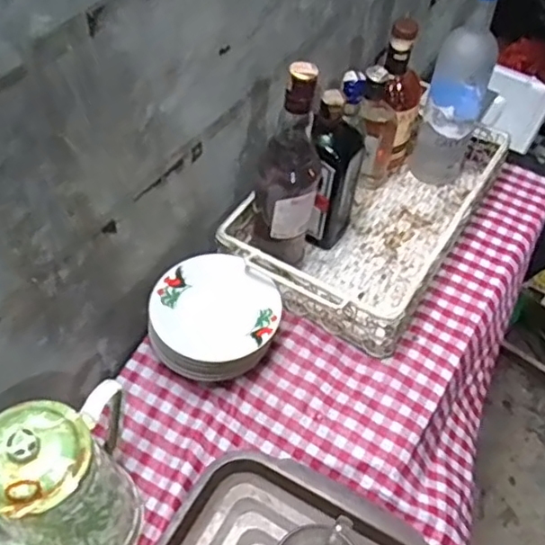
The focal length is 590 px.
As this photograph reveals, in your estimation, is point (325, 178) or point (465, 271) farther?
point (465, 271)

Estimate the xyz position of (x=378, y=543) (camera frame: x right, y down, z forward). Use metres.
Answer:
(0.109, 0.280, 0.608)

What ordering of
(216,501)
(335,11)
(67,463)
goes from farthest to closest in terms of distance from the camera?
(335,11) > (216,501) > (67,463)

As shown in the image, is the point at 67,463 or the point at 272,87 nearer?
the point at 67,463

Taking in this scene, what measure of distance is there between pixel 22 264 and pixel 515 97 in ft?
3.680

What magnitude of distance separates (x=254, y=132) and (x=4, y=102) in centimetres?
38.4

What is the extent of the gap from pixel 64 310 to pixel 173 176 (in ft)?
0.597

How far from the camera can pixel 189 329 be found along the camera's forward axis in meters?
0.660

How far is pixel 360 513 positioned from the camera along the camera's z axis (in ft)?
2.045

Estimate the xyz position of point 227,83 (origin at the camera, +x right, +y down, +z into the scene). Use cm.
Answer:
(-4.9, -20.7, 65.0)

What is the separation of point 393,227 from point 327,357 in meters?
0.232

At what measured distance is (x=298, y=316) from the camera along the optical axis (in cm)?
74.7

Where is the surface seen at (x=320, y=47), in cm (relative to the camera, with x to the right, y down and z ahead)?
(6.5, -30.5, 80.5)

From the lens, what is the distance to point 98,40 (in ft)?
1.531

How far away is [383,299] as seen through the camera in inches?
30.09

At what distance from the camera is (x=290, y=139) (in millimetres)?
643

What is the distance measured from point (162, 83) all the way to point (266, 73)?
0.649 feet

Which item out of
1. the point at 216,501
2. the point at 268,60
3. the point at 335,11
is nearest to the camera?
the point at 216,501

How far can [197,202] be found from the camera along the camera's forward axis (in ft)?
2.346

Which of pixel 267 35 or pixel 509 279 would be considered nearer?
pixel 267 35

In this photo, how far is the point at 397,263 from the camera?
2.611 feet

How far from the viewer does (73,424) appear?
1.607 ft

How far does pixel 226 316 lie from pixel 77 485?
0.260 m
